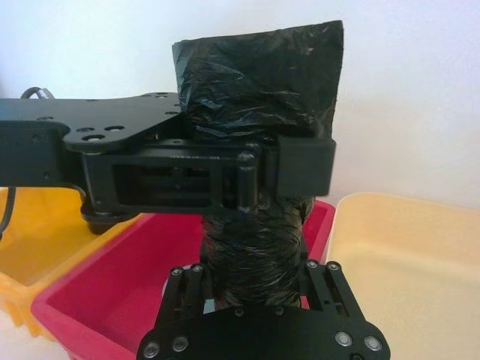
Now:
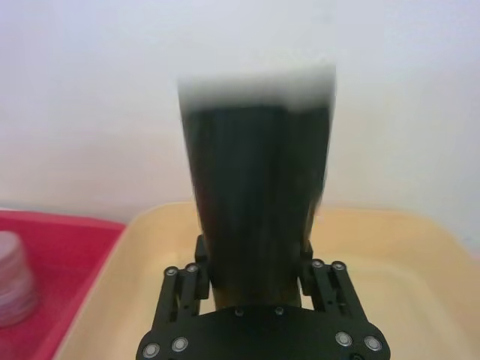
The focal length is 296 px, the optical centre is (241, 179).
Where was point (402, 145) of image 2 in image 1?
out of view
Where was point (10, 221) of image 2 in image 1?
hidden
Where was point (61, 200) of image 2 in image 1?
hidden
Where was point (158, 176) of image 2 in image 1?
[347, 167]
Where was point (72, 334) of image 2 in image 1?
hidden
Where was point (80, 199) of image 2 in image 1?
hidden
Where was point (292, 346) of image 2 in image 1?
on the gripper
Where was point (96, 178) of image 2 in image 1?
hidden
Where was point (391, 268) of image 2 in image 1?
out of view
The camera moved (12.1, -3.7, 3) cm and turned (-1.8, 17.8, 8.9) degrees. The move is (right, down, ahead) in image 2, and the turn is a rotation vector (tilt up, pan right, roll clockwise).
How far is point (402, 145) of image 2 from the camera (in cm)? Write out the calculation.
Same point in image 1: out of view, so can't triangulate
Estimated depth: about 31.8 cm
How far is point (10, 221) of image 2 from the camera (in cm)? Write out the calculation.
Same point in image 1: hidden, so can't triangulate
Estimated depth: about 31.6 cm
